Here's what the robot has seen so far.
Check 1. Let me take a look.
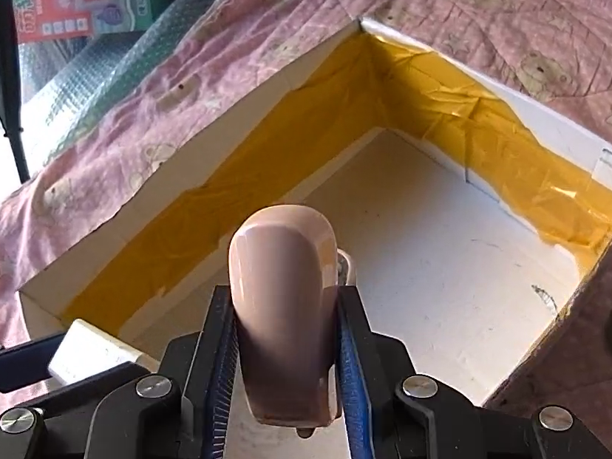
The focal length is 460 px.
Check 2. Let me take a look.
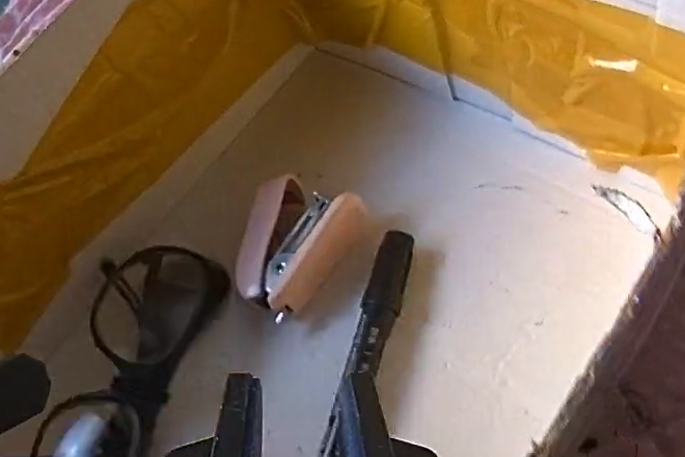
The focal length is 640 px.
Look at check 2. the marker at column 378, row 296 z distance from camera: 25 cm
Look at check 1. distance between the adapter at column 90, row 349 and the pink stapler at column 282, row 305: 11 cm
